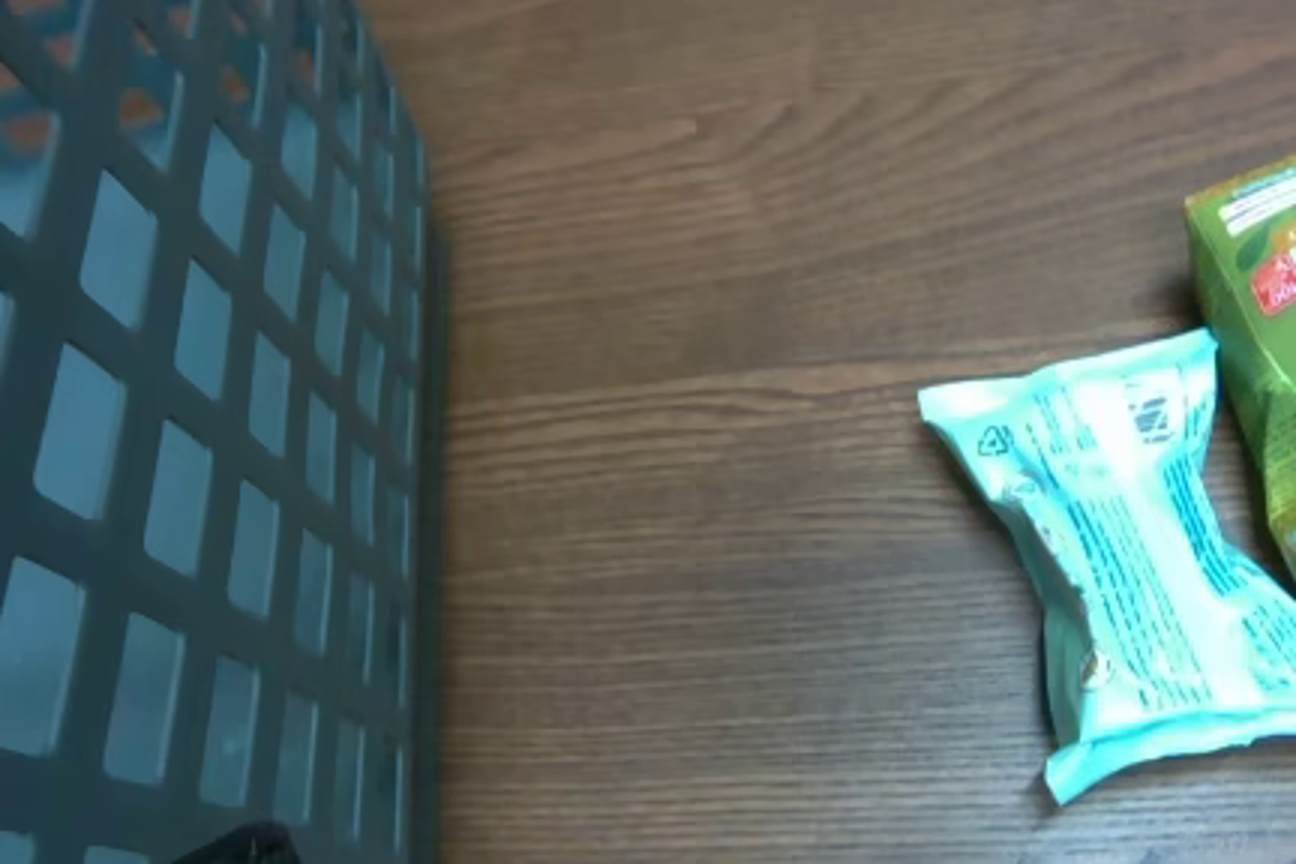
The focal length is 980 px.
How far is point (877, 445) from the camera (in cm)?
31.6
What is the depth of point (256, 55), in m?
0.224
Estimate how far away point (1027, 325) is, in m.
0.325
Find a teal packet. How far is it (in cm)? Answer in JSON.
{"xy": [1195, 667], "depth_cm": 23.7}
